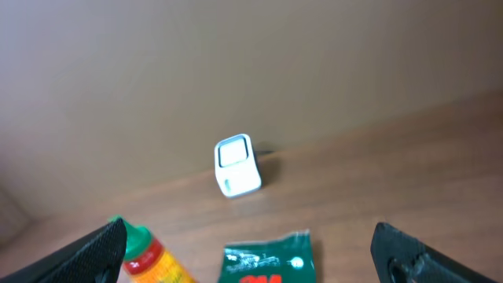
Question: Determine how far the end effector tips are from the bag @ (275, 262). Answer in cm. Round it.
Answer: 29 centimeters.

